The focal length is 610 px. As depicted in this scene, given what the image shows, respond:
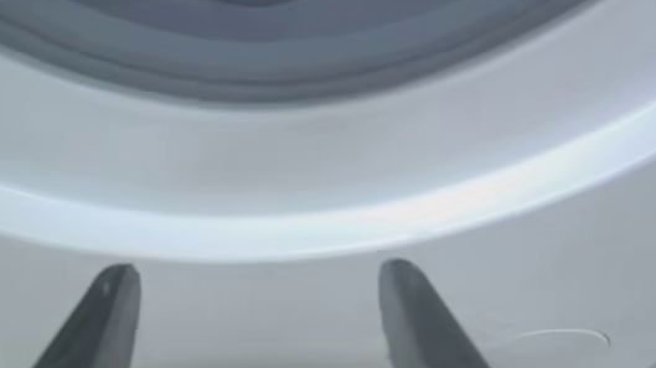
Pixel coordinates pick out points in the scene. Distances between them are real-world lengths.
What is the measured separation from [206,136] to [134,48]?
4.9 cm

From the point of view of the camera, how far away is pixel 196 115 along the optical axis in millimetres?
250

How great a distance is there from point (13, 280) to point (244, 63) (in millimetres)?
161

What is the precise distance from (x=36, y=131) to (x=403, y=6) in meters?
0.154

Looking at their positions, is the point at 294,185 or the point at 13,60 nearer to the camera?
the point at 13,60

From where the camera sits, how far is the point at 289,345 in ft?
1.183

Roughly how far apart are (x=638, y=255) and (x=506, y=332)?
91 mm

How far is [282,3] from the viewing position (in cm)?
26.7

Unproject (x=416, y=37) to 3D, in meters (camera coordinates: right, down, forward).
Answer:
(0.032, -0.053, 0.234)

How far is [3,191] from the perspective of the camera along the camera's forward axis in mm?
258

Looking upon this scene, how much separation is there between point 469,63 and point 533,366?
26.2cm

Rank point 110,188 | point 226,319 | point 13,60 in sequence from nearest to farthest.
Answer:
point 13,60, point 110,188, point 226,319

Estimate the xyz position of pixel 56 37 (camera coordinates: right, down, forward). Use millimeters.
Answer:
(-97, -53, 216)

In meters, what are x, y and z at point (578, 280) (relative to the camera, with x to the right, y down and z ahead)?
(0.136, 0.054, 0.343)

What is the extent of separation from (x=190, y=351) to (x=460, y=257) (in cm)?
16.7

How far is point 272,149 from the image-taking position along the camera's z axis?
26.8cm

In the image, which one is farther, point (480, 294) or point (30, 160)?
point (480, 294)

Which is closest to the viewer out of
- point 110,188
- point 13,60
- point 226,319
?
point 13,60

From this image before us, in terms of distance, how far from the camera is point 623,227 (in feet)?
1.011

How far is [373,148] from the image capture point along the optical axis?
276mm

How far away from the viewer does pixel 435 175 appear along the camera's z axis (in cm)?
29.1

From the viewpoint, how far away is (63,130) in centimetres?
24.6

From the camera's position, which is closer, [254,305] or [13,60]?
[13,60]
